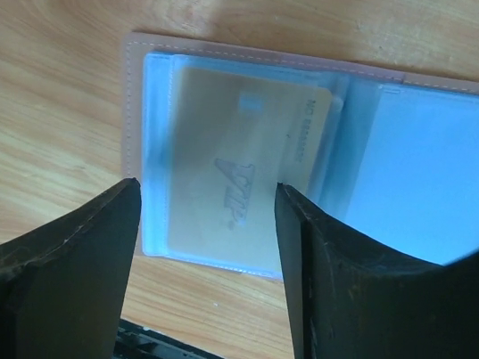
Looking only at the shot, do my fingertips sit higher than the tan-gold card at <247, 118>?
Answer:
no
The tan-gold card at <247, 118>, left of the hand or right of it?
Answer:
right
